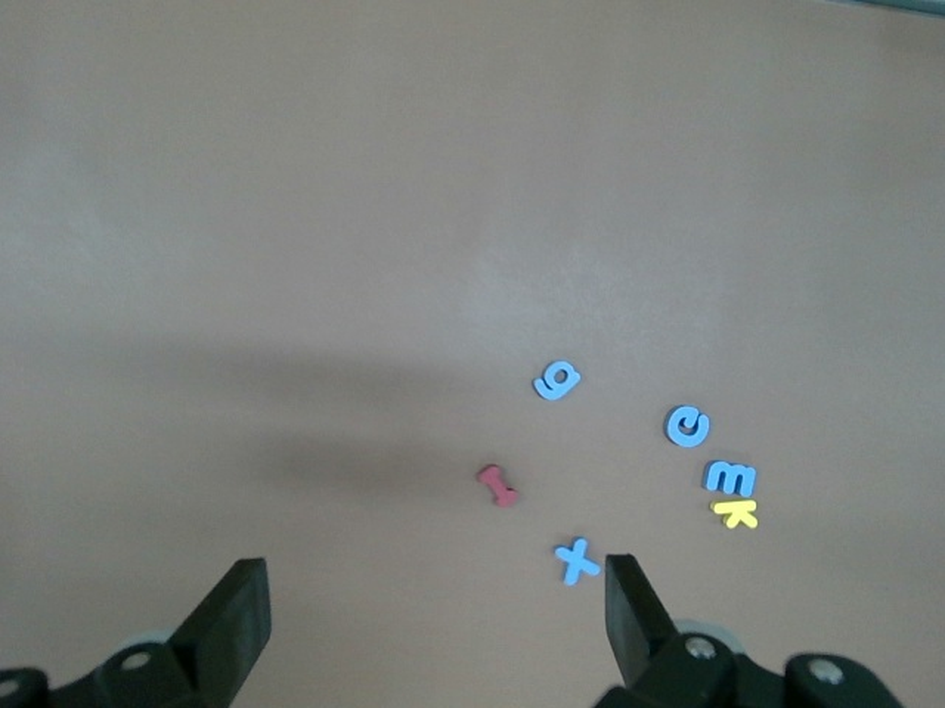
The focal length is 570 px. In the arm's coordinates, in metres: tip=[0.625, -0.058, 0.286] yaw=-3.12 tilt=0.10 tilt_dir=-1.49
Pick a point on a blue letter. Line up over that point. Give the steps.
Blue letter: pixel (687, 427)
Where the gripper would land: (461, 425)
Offset right in the picture: about 0.177 m
Offset up in the picture: about -0.004 m
Picture right, in the arm's axes = (cos(yaw), sin(yaw)) = (cos(-3.12), sin(-3.12)) = (-1.000, -0.022)
Picture up, in the arm's axes = (-sin(yaw), cos(yaw)) = (0.022, -1.000)
Move = offset right * picture right + offset up * picture up = 0.177 * (-1.000, -0.022) + (-0.004) * (0.022, -1.000) = (-0.177, 0.000) m
New position = tip + move = (0.625, -0.058) + (-0.177, 0.000) = (0.448, -0.058) m
Length of the move = sqrt((-0.177)^2 + 0.000^2) = 0.177 m
Lined up before moving (within 0.02 m)? 0.177 >= 0.02, so no
